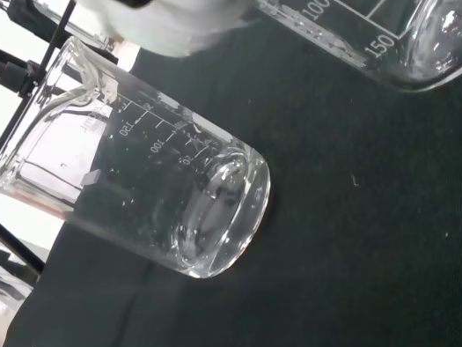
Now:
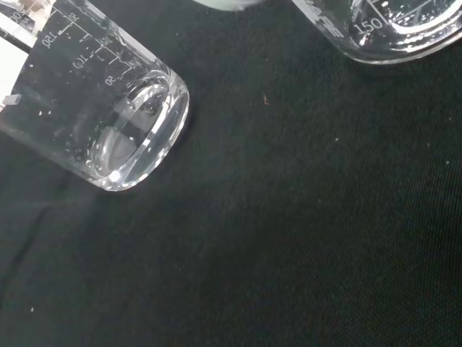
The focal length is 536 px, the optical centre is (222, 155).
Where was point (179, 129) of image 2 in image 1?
[262, 210]
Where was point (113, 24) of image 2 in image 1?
[187, 110]
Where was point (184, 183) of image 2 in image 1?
[273, 276]
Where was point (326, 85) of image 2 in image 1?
[424, 167]
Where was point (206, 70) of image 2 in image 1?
[284, 143]
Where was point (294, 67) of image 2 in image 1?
[383, 143]
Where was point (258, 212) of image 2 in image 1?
[362, 321]
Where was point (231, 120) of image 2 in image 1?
[318, 203]
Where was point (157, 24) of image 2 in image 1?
[229, 90]
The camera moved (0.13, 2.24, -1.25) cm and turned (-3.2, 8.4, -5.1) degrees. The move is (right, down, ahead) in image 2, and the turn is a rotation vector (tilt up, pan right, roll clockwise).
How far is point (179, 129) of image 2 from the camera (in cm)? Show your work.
Match in image 1: (262, 210)
Lens distortion: small
With the camera's turn undone = (262, 210) rotated by (3.2, -8.4, 5.1) degrees = (180, 180)
Shift in y = 180 - 129 = 51 px
Pixels from centre = 180 - 155 = 25 px
Depth = (focal length * move down - pixels from centre * move ahead) / shift = (536 * 2.24 - 25 * (-1.25)) / 51 = (1200.64 - (-31.25)) / 51 = 1231.89 / 51 = 24.2 cm
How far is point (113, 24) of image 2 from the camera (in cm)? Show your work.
Match in image 1: (187, 110)
Lens distortion: small
With the camera's turn undone = (187, 110) rotated by (3.2, -8.4, 5.1) degrees = (112, 72)
Shift in y = 72 - 24 = 48 px
Pixels from centre = 72 - 155 = -83 px
Depth = (focal length * move down - pixels from centre * move ahead) / shift = (536 * 2.24 - (-83) * (-1.25)) / 48 = (1200.64 - 103.75) / 48 = 1096.89 / 48 = 22.9 cm
